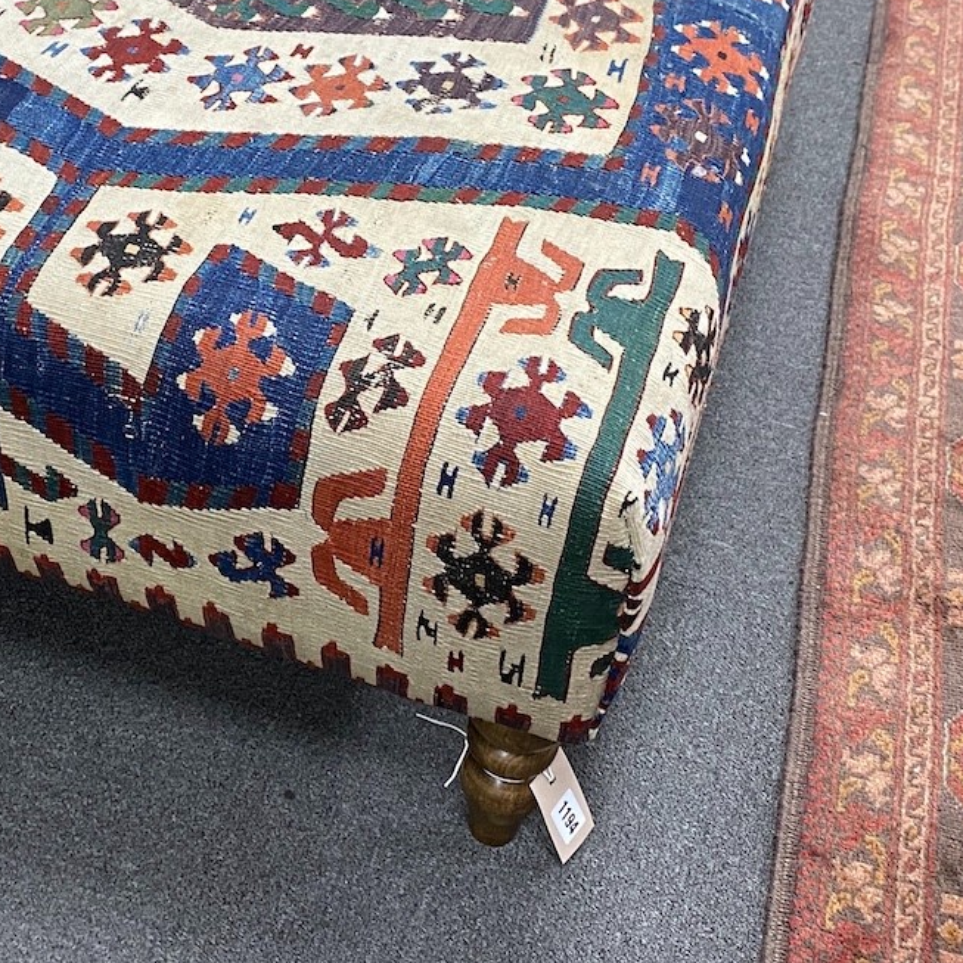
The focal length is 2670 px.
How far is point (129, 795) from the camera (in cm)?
201.0
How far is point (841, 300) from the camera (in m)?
2.46
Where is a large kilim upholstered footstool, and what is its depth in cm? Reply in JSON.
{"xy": [223, 182], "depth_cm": 195.8}
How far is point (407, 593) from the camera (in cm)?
182.7
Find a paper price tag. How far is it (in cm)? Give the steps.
Position in the image: (562, 808)
Edge pixels: (558, 749), (572, 856)
Apparent span = sqrt((572 - 558)^2 + (856 - 749)^2) = 108 px
Real span ≈ 8.0 cm
Depth = focal length * real span / apparent span = 2670 * 8.0 / 108 = 197.8 cm
